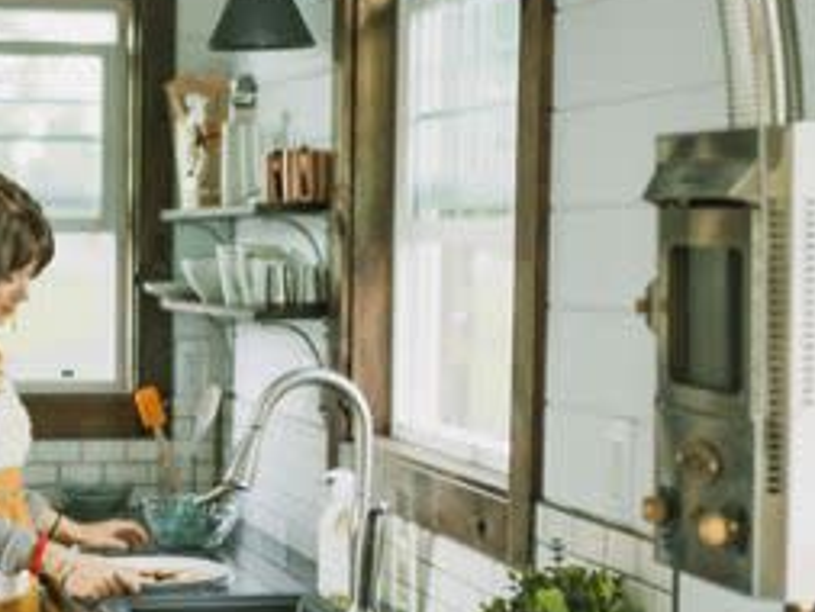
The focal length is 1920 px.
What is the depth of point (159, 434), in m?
5.270
